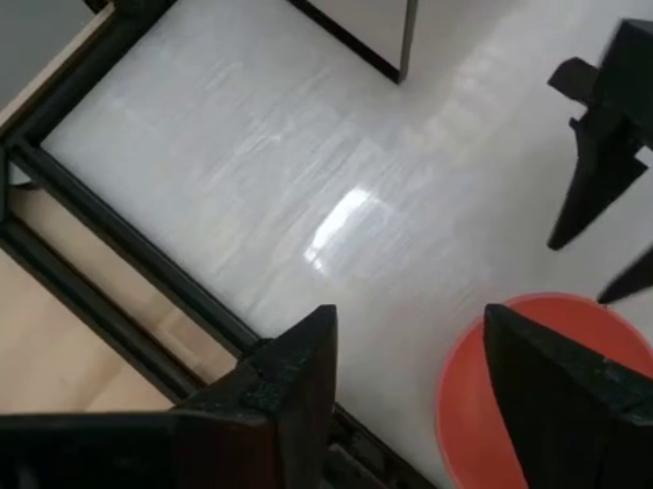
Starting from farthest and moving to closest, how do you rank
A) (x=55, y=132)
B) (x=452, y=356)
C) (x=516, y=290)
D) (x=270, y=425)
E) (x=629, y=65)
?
(x=55, y=132) → (x=516, y=290) → (x=452, y=356) → (x=629, y=65) → (x=270, y=425)

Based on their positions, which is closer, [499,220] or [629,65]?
[629,65]

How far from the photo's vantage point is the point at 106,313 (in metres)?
0.361

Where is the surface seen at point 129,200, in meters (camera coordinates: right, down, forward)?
(-0.166, -0.038, 0.394)

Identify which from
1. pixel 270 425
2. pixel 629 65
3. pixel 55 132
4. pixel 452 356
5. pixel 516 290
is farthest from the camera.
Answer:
pixel 55 132

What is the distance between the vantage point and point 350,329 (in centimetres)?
36.6

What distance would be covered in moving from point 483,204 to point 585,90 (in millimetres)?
135

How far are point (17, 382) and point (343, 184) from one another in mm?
304

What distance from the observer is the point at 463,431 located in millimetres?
300

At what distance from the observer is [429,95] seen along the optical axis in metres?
0.387

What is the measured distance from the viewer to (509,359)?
0.087 m

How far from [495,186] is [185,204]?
0.879 ft

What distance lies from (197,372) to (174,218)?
0.429ft

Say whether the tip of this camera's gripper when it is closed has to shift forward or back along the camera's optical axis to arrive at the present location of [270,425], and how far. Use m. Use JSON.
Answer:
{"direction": "back", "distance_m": 0.050}

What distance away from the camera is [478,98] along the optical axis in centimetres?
38.3

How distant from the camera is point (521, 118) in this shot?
14.84 inches

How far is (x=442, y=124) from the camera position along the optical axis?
382mm

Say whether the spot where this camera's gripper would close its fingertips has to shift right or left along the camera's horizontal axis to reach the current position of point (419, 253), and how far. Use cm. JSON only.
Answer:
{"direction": "right", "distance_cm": 5.8}

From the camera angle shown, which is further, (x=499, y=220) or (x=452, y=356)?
(x=499, y=220)

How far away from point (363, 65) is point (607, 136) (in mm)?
225

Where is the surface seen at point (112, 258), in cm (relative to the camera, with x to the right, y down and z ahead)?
(-17.3, 1.2, 37.8)

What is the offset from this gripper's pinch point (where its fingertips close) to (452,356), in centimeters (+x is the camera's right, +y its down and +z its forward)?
(6.2, 5.4, 17.6)

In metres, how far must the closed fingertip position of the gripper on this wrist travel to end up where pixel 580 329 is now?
0.246

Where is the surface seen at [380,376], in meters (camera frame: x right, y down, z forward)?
(0.045, 0.109, 0.358)

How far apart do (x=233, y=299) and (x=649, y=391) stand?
1.121ft

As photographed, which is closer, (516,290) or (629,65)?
(629,65)

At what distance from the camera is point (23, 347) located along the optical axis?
37.1 centimetres
